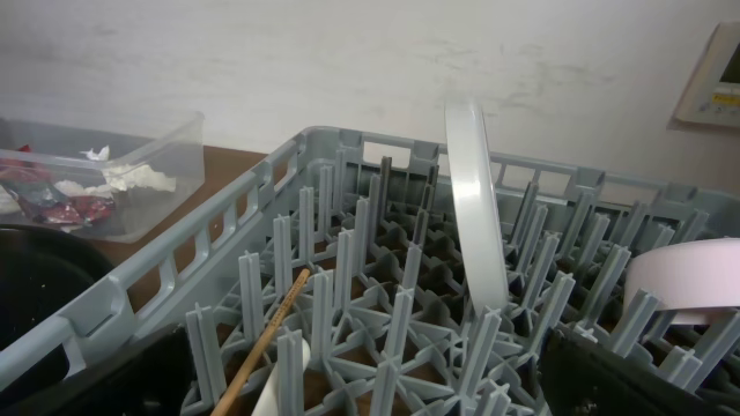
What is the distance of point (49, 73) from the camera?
24.92 inches

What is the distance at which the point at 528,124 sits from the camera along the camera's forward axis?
1.912 feet

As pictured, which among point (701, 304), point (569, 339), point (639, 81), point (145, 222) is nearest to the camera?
point (569, 339)

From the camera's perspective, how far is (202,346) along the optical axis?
0.214 meters

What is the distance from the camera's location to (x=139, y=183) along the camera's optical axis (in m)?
0.382

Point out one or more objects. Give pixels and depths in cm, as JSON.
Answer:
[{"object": "plate", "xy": [474, 208], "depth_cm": 22.5}]

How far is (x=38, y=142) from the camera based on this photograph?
53.6 cm

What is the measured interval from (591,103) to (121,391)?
0.650 meters

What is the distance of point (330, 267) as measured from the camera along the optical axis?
380mm

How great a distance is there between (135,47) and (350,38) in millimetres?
350

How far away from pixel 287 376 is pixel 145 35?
23.95 inches

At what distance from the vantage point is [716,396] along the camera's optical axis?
0.272 meters

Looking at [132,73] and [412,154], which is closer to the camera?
[412,154]

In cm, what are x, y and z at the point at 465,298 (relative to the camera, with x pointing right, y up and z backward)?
(8.6, -8.0, -32.6)

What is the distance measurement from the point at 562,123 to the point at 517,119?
0.225 feet

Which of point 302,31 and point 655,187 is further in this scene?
point 302,31

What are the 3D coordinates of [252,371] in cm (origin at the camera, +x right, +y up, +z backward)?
(-7.9, -11.4, -25.8)

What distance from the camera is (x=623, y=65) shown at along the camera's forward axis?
53.0 centimetres
